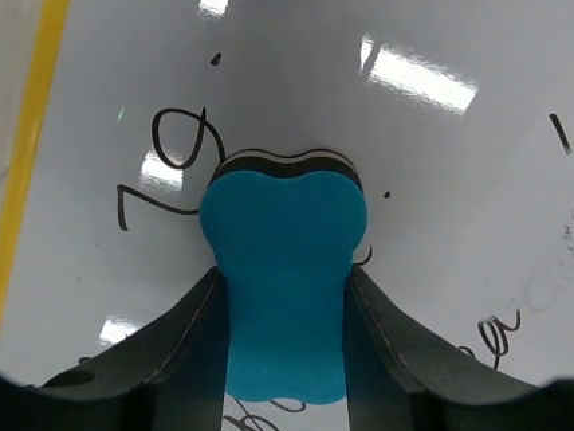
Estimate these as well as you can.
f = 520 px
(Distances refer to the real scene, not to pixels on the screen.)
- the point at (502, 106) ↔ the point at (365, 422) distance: 3.6 inches
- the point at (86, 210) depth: 5.9 inches
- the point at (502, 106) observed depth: 5.5 inches
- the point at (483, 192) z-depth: 6.0 inches
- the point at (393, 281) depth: 6.4 inches
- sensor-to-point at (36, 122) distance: 5.4 inches
